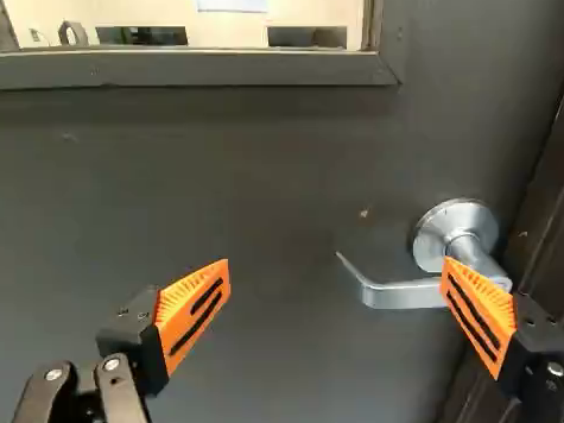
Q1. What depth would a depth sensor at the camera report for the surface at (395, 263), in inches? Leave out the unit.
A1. 11.0

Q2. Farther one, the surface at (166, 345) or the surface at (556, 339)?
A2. surface at (166, 345)

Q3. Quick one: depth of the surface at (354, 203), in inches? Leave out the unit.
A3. 9.7

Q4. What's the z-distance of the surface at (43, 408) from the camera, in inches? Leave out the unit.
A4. 4.1

